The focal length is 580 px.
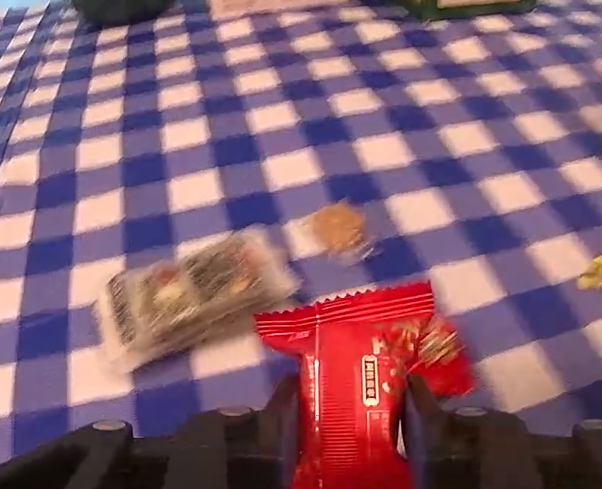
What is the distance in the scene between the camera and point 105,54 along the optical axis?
1.536 feet

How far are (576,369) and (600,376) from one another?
0.011 metres

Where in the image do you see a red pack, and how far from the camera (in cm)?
(364, 406), 13.2 cm

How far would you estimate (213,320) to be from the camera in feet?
0.765

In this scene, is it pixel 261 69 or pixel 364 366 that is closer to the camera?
pixel 364 366

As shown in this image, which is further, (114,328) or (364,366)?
(114,328)

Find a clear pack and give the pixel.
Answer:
[194,299]

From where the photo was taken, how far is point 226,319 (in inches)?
9.27

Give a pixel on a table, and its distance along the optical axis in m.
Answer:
[448, 106], 0.365 m

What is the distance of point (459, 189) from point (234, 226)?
0.401ft

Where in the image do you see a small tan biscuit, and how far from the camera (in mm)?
[337, 229], 274 mm

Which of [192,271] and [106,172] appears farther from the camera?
[106,172]

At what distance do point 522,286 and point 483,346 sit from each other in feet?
0.137

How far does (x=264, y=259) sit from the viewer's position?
25.2 cm

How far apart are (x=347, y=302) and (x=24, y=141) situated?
308mm

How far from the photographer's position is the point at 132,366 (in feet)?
0.737

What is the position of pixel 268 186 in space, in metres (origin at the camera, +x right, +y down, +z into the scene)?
(-0.018, -0.032, 0.315)

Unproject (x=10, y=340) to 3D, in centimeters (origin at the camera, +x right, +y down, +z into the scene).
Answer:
(-13.8, 4.5, 24.5)

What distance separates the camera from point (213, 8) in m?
0.504

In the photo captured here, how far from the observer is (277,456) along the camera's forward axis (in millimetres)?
95

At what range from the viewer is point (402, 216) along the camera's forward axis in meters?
0.292
